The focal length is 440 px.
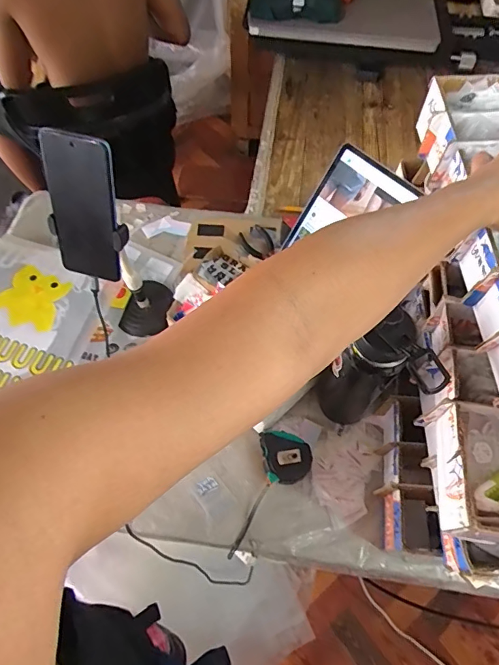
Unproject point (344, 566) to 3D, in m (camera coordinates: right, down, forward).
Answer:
(0.133, 0.328, 0.615)

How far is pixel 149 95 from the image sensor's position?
3.873ft

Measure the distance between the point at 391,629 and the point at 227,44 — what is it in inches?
94.91

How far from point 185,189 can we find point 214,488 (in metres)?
1.907

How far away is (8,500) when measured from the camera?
0.173 metres

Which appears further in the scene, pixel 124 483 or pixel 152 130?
pixel 152 130

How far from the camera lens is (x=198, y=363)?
0.243m

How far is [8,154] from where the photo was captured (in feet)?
5.664

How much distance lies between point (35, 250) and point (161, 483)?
0.720 m

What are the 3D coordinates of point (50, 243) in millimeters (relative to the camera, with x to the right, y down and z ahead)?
(-388, -174, 878)

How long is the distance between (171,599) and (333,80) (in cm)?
132.9

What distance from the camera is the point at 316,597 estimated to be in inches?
49.77

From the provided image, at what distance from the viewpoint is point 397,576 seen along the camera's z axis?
615 millimetres

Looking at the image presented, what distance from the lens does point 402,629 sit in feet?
4.047

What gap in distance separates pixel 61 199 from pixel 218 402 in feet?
1.205

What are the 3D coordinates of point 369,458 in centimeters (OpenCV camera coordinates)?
(18.5, 19.3, 67.4)

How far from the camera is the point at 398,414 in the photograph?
64.8 centimetres

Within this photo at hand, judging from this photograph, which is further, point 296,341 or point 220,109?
point 220,109

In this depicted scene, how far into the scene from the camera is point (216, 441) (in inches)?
9.76

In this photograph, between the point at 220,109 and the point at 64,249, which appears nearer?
the point at 64,249

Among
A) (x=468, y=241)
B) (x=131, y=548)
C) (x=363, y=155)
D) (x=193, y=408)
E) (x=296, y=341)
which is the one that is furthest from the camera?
(x=131, y=548)

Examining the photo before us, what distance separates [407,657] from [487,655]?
0.219 meters

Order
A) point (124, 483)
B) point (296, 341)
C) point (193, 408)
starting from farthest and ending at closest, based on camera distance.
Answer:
point (296, 341) → point (193, 408) → point (124, 483)
